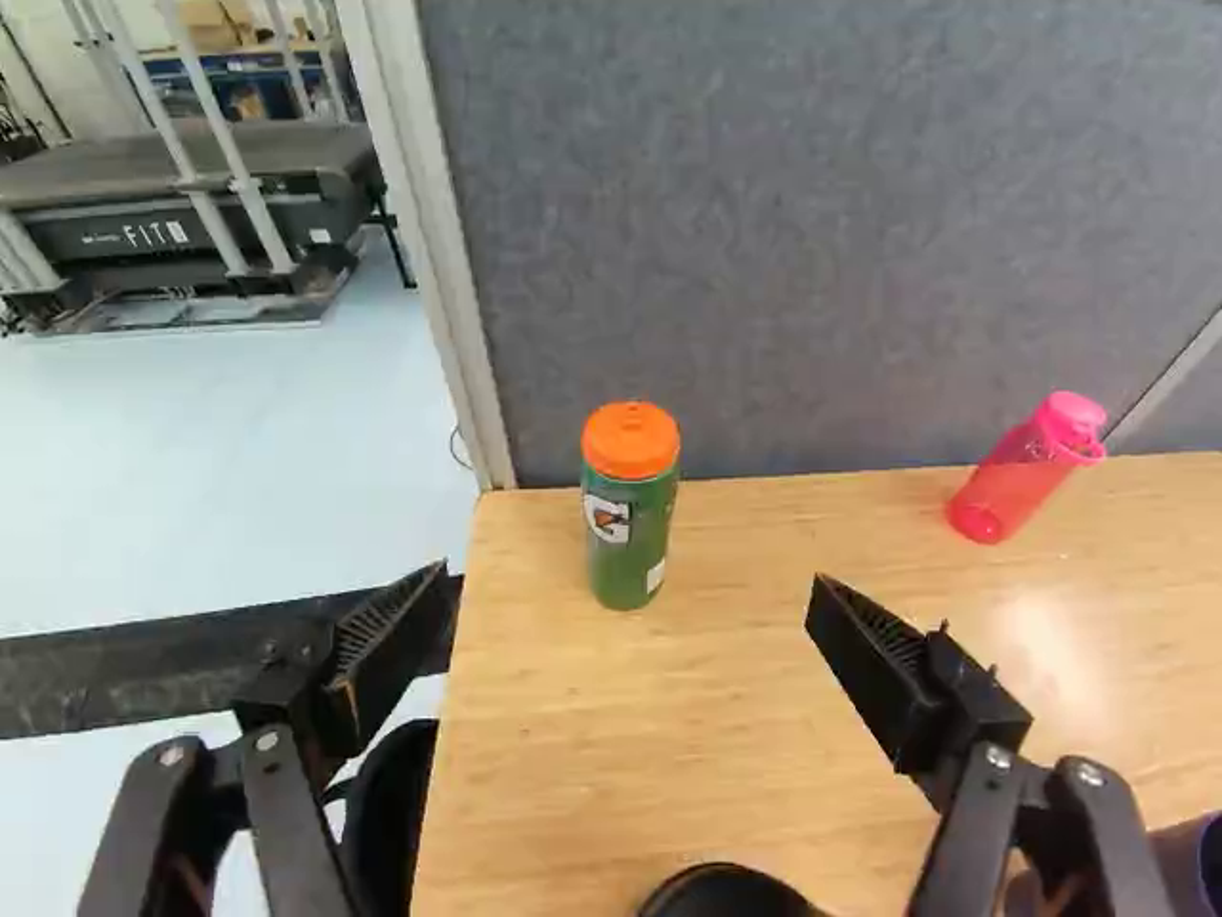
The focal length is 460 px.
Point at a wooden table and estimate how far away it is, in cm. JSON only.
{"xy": [575, 767], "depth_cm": 34.8}
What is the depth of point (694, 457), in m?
0.557
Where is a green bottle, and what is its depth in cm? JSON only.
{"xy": [631, 518], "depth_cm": 33.2}
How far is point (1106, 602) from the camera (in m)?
0.454
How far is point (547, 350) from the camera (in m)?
0.438
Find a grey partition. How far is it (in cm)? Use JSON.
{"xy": [802, 230], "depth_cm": 38.6}
